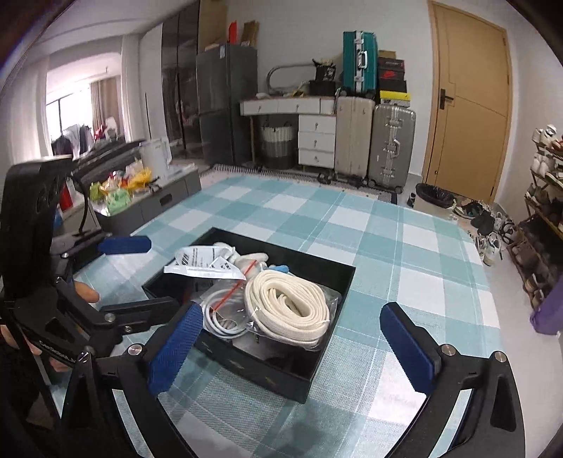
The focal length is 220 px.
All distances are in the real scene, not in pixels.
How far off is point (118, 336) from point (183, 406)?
116mm

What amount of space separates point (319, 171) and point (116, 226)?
1700mm

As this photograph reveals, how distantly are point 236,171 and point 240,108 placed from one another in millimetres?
682

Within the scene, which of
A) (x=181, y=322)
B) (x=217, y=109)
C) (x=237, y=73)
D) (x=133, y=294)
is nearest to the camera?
(x=181, y=322)

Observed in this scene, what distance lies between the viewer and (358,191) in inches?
65.09

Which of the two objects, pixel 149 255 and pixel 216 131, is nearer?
pixel 149 255

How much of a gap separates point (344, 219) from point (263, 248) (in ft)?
0.764

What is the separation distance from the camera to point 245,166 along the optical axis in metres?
2.213

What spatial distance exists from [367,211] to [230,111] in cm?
205.6

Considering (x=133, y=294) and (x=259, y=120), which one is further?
(x=259, y=120)

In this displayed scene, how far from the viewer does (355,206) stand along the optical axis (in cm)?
46.4

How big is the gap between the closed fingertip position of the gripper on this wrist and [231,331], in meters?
0.061

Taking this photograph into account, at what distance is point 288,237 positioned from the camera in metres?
0.364

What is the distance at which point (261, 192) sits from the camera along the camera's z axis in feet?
1.712

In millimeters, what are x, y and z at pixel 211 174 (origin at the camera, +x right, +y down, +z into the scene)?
(-845, -735, 2076)

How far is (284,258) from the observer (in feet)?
0.751

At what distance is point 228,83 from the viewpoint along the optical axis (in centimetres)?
166.3

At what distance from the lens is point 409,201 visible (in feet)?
4.801

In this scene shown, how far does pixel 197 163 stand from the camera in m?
2.374

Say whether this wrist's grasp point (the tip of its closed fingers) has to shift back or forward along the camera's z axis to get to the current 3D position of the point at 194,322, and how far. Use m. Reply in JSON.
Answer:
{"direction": "back", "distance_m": 0.035}

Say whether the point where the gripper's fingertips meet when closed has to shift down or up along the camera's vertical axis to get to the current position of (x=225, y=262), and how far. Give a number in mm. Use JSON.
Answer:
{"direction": "up", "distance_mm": 21}

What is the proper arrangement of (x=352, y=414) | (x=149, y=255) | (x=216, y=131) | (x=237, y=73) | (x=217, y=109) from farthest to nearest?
(x=216, y=131) → (x=217, y=109) → (x=237, y=73) → (x=149, y=255) → (x=352, y=414)

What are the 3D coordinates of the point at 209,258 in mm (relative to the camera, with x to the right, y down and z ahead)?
(-80, 14, 198)

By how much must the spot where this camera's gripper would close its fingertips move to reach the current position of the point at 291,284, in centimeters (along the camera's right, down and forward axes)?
(-0.2, -0.3, 5.2)

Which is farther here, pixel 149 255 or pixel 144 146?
pixel 144 146

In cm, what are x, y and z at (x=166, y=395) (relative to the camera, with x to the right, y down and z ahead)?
(-12.4, 14.9, 14.8)

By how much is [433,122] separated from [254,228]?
2.141 meters
